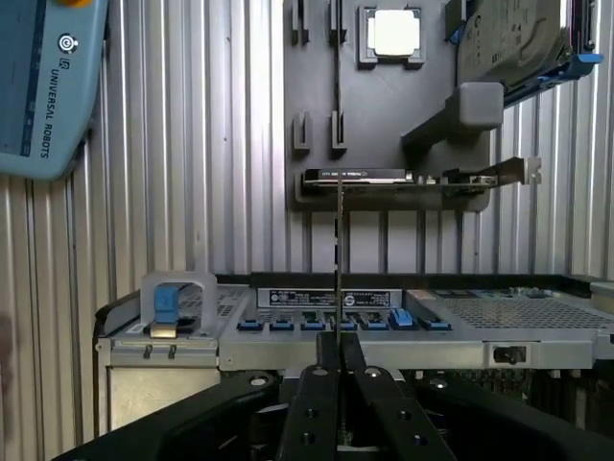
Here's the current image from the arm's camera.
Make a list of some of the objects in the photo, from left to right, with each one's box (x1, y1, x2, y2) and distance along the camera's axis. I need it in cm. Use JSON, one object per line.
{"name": "metal server chassis", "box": [56, 332, 614, 461], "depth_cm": 9.7}
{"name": "processor chip", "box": [367, 10, 420, 57], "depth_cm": 35.9}
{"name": "hard disk drive", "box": [458, 0, 602, 105], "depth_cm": 26.3}

